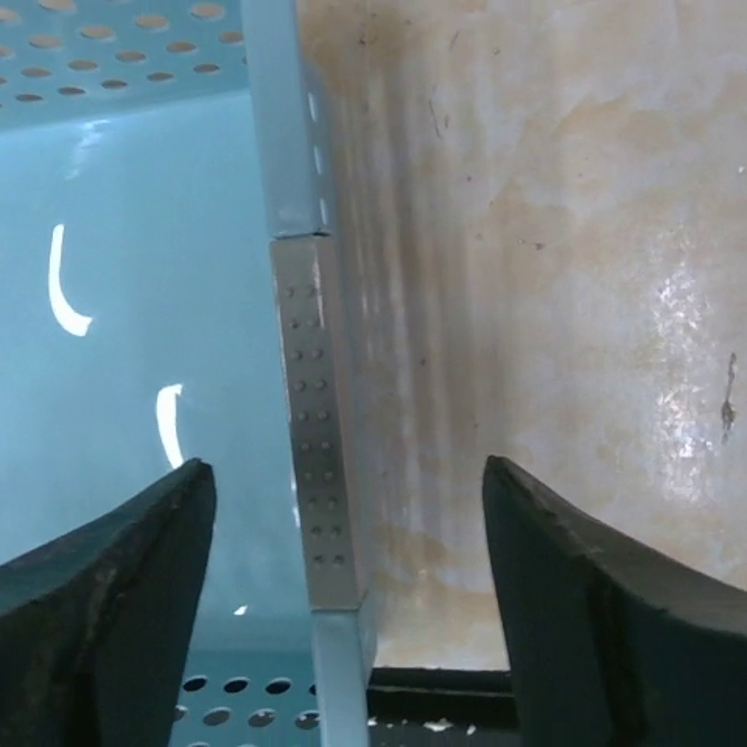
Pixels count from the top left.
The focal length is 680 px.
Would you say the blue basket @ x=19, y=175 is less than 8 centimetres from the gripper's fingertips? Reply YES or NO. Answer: NO
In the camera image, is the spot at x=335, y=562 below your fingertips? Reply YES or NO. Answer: YES
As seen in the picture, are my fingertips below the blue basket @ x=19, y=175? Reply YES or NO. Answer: YES
